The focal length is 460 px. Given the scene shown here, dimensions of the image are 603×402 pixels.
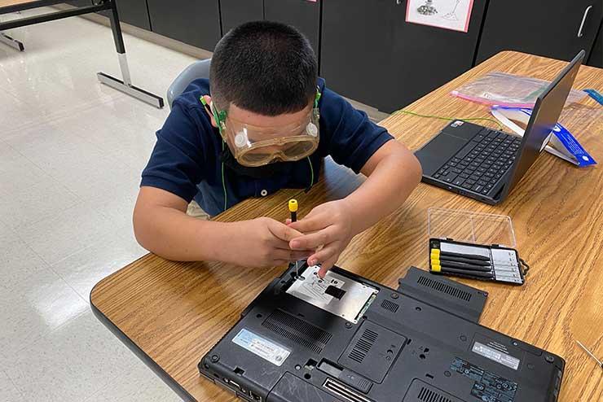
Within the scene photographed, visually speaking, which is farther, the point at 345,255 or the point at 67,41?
the point at 67,41

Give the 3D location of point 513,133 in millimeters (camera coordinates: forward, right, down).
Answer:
(1128, 518, -164)

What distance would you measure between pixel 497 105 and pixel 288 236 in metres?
0.85

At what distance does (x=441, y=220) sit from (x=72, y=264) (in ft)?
4.73

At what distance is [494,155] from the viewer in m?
1.03

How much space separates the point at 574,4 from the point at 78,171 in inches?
92.6

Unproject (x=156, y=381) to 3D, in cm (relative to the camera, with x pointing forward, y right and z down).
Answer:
(136, -43, 53)

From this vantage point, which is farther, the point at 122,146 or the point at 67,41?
the point at 67,41

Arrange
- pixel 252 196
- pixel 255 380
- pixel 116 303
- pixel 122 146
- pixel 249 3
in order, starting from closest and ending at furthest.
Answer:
1. pixel 255 380
2. pixel 116 303
3. pixel 252 196
4. pixel 122 146
5. pixel 249 3

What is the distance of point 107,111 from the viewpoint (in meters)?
2.89

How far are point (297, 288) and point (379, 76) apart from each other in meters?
2.13

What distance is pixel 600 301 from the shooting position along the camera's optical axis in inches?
27.3

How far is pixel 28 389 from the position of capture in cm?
133

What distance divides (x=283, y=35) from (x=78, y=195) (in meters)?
1.66

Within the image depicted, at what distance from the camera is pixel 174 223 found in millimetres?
763

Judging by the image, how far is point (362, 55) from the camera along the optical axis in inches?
102

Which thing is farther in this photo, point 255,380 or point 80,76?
point 80,76

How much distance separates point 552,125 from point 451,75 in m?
1.44

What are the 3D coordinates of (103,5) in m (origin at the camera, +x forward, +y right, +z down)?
(2.90, -1.24, -1.23)

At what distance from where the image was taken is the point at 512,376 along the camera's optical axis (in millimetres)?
550

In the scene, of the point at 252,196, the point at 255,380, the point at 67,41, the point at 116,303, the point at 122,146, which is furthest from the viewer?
the point at 67,41

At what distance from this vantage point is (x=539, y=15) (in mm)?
1990

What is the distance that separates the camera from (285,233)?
0.66 m
